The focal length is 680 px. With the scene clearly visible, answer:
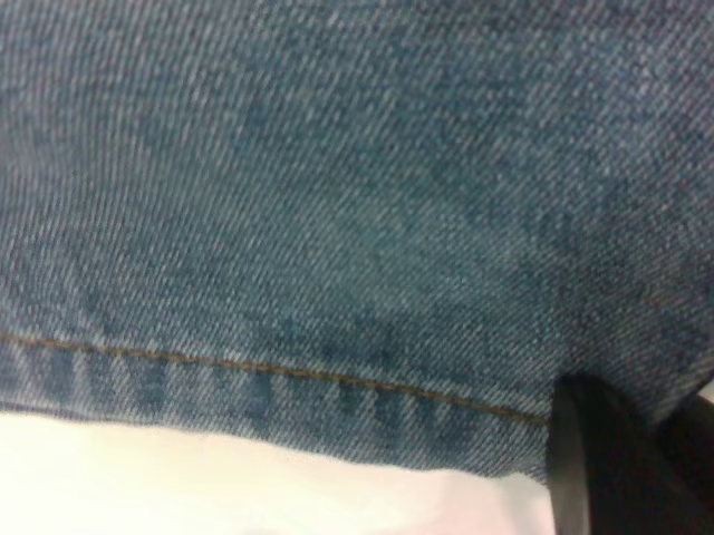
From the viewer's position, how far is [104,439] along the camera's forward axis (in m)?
0.142

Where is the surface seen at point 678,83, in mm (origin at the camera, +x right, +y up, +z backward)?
(45, 28, -99)

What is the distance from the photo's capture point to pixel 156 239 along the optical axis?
11.6 centimetres

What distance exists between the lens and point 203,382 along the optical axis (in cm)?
12.5

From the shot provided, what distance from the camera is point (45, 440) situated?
0.469ft

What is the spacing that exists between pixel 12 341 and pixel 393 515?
8.2 cm

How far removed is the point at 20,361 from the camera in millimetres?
126

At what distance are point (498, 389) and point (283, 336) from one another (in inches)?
1.52

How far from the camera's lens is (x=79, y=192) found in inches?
4.48

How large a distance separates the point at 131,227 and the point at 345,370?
4.4cm

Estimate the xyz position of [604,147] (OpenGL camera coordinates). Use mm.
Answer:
(36, 19, -102)

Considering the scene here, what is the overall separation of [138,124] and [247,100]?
0.018m

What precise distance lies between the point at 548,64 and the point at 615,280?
0.036m

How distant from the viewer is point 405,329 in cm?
11.7

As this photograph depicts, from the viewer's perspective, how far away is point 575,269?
0.358ft

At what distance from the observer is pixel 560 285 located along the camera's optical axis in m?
0.110

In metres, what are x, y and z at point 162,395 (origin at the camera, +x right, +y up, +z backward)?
(-0.037, -0.022, -0.126)

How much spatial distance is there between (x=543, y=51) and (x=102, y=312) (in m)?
0.085
